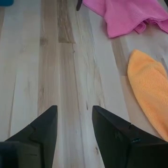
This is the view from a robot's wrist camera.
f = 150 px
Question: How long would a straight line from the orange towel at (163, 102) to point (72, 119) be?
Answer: ~16.9 centimeters

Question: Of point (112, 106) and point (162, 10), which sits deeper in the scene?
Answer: point (162, 10)

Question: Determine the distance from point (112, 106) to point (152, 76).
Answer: ~9.7 centimeters

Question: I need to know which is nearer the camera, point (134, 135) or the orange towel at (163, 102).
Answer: point (134, 135)

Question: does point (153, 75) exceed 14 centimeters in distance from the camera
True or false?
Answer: true

